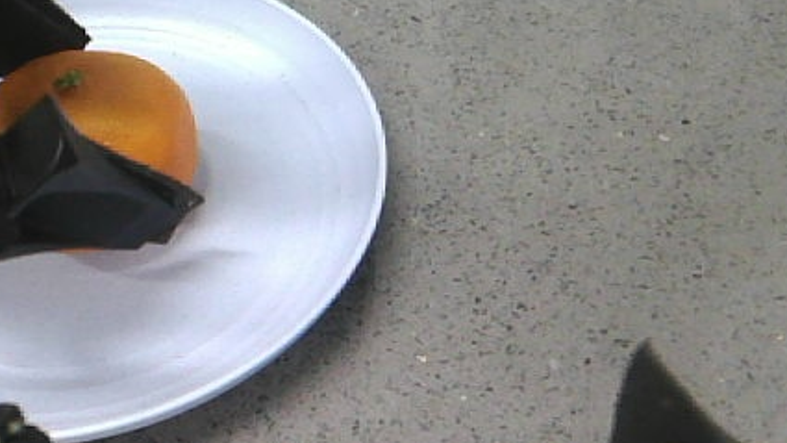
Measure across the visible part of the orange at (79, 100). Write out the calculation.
Actual size ~ 6.8 cm
Opposite edges: (2, 81), (194, 129)
Size in pixels = sqrt((194 - 2)**2 + (129 - 81)**2) = 198 px
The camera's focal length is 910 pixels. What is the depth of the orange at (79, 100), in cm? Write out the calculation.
Depth = focal length * actual size / size in pixels = 910 * 6.8 / 198 = 31.3 cm
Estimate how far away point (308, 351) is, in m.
0.31
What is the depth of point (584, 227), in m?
0.34
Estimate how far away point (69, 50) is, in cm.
32.8
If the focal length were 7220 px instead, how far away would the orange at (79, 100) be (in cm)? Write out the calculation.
Depth = focal length * actual size / size in pixels = 7220 * 6.8 / 198 = 248.0 cm
